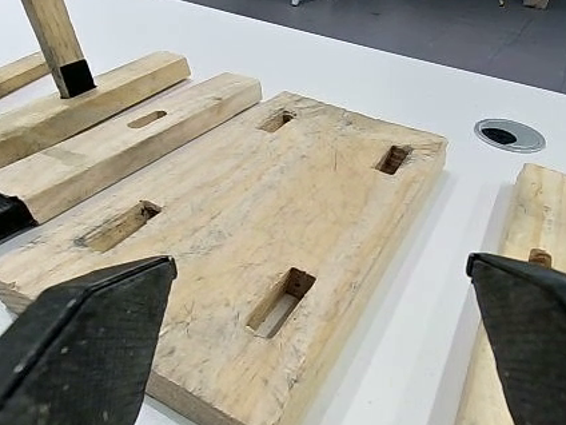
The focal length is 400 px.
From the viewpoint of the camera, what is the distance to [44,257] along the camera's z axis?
18.7cm

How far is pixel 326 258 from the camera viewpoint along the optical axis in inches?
7.53

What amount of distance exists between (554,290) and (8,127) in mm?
328

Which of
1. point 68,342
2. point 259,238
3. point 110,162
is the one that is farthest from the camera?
point 110,162

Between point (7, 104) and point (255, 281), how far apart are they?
30.2cm

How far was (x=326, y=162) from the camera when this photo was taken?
10.24 inches

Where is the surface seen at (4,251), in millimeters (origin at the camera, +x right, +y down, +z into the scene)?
(-145, 21, 229)

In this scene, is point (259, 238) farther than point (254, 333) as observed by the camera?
Yes

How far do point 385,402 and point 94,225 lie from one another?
6.19 inches

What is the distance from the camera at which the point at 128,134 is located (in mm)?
286

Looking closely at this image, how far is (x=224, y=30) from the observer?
1.763 feet

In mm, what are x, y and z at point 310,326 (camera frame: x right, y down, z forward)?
(11, 46, 160)

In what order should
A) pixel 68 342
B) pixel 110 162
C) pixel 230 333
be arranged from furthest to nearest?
pixel 110 162 → pixel 230 333 → pixel 68 342

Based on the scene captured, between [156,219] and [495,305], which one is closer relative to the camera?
[495,305]

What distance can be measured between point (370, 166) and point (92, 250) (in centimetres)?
16.3

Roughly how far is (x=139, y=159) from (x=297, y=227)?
0.435 ft

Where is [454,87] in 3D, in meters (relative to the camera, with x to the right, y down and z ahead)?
(0.181, -0.132, 0.422)

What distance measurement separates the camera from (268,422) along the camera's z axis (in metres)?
0.131

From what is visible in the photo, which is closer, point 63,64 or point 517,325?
point 517,325

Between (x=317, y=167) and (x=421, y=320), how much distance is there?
113 millimetres

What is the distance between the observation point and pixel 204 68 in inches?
17.19

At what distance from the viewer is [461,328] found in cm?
18.9

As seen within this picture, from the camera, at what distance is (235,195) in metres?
0.229
